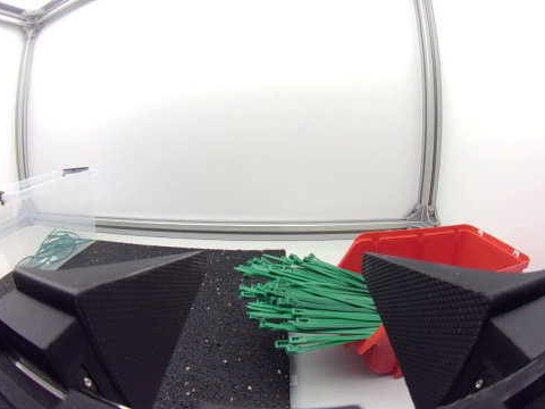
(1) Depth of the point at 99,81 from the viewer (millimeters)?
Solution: About 562 mm from the camera.
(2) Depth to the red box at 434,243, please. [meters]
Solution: Close to 0.313 m.
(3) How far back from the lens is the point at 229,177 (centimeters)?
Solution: About 62.6 cm.
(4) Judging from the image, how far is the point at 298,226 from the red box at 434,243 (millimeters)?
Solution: Just about 339 mm.
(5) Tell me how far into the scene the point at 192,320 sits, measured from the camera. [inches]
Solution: The point at 192,320 sits about 12.3 in away.
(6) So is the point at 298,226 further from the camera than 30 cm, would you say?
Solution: yes
